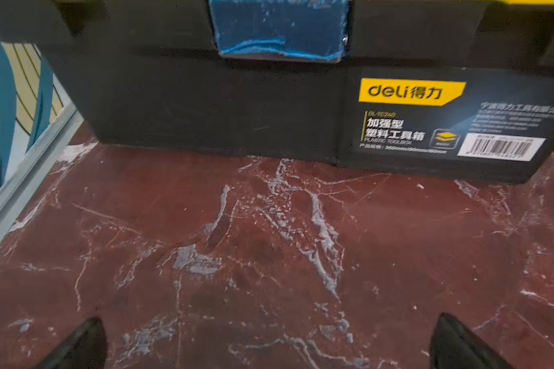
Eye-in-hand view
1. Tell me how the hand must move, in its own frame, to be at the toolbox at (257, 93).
0.6 cm left, then 2.1 cm up, then 13.2 cm forward
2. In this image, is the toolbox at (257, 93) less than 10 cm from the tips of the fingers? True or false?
false
